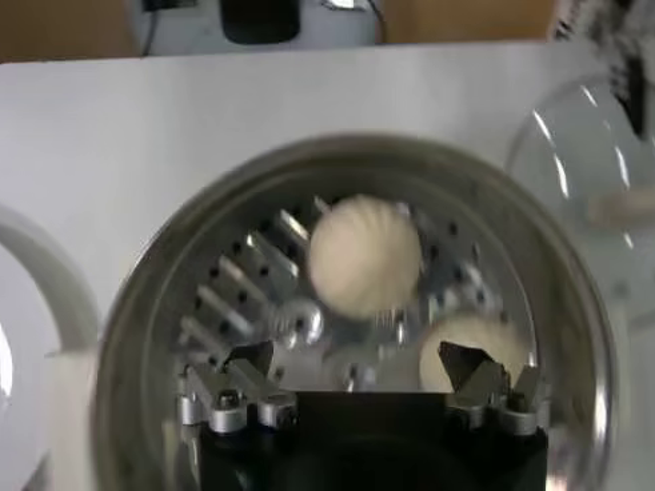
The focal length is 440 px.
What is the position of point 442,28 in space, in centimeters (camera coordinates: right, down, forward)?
(33.4, -63.0, 128.0)

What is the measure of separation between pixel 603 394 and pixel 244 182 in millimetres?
248

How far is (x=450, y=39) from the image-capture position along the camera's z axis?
4.211 ft

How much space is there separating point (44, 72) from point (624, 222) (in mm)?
599

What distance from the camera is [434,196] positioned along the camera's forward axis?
312 millimetres

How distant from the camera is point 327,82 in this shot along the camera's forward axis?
462 mm

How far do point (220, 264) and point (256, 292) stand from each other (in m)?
0.03

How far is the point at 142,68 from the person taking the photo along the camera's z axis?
17.07 inches

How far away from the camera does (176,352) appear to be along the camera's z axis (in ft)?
0.93

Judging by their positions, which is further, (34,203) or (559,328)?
(34,203)

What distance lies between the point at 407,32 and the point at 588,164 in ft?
3.03

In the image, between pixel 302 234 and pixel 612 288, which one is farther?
pixel 612 288

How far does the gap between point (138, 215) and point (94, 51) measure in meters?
0.92

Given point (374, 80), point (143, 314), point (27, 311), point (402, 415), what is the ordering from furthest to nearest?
1. point (374, 80)
2. point (27, 311)
3. point (143, 314)
4. point (402, 415)

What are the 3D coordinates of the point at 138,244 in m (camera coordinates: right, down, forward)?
(-0.182, -0.001, 0.429)

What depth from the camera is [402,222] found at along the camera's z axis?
0.28 metres

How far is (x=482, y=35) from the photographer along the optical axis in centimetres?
130.0

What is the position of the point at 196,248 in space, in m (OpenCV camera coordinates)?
(-0.080, 0.002, 0.272)

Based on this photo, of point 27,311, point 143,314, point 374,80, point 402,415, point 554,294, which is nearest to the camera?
point 402,415

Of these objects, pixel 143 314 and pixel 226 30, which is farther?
pixel 226 30

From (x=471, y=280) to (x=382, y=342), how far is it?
8.0cm

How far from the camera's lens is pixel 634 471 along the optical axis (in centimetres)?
50.3

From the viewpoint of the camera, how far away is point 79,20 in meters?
1.11
